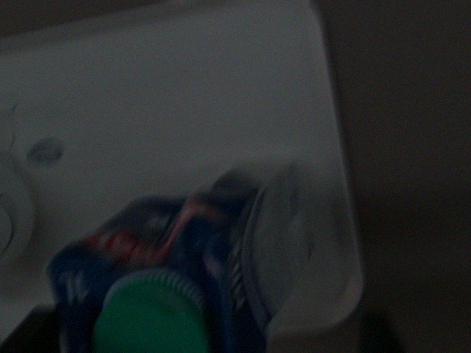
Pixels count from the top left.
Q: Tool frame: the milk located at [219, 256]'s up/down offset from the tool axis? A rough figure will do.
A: Up by 27 millimetres
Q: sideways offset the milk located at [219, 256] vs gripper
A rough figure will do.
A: Right by 2 millimetres
